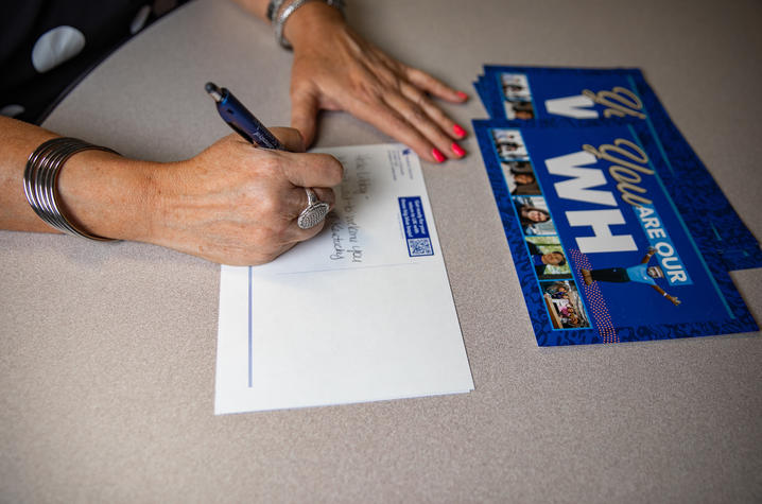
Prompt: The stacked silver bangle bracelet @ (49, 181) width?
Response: 6.6 cm

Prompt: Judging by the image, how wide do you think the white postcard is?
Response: 15.0 cm

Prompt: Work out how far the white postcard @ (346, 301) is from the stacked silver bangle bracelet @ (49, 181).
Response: 21.6 cm

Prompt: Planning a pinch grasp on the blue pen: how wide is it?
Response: 1.4 cm

